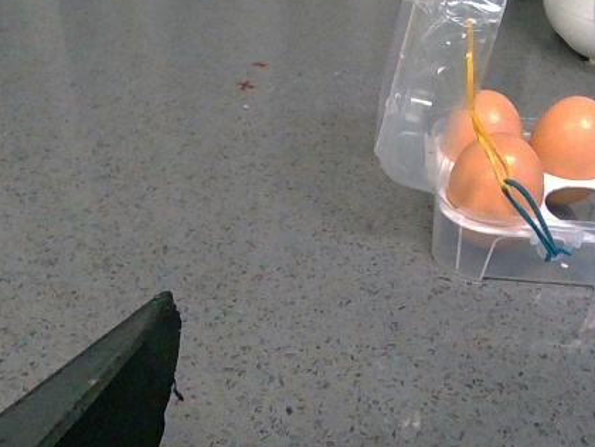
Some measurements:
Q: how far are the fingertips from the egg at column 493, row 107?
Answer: About 0.190 m
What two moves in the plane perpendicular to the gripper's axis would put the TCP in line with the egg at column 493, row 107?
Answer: Right by 0.056 m, down by 0.030 m
